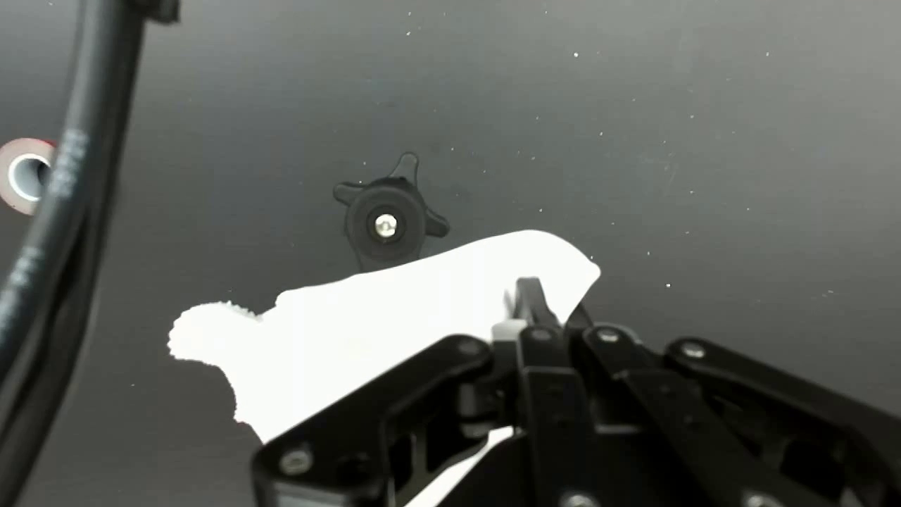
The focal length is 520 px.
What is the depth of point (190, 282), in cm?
39.1
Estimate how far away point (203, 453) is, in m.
0.422
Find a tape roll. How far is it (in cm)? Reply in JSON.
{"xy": [26, 153], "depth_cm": 34.5}
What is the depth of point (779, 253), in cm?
41.8
